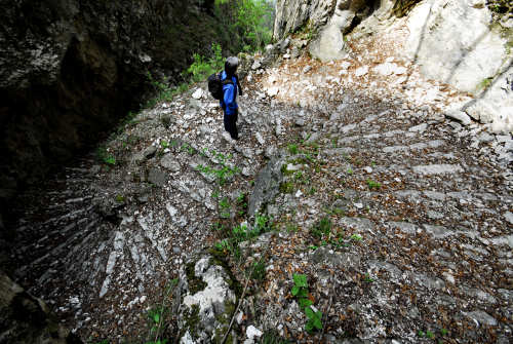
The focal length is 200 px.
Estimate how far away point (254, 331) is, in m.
2.273
